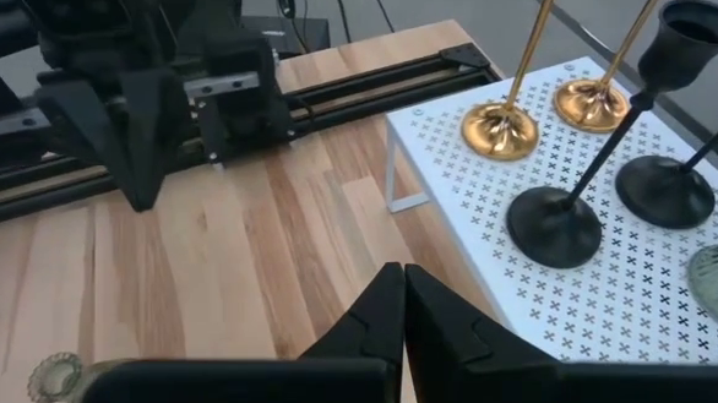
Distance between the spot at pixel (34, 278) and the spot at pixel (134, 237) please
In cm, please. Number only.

11.3

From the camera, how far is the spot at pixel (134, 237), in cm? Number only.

48.8

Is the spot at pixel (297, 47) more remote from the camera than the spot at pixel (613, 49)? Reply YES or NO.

NO.

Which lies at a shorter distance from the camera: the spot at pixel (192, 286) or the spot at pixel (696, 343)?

spot at pixel (696, 343)

